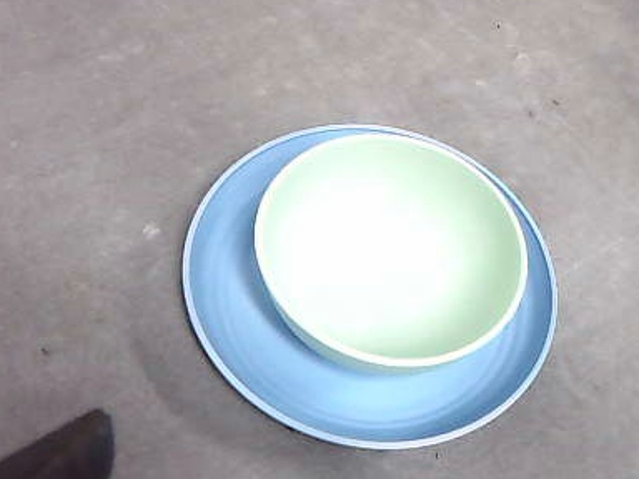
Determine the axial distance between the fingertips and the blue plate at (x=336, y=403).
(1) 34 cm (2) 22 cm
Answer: 2
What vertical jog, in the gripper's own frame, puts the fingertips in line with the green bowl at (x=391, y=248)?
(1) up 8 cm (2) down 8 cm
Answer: 2
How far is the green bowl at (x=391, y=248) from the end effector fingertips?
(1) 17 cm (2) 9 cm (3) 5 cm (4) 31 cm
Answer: 4
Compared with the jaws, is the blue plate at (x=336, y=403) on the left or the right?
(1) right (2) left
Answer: 2
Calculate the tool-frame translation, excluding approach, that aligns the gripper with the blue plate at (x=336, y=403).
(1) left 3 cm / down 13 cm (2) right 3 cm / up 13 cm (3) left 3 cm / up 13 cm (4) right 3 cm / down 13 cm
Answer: 1
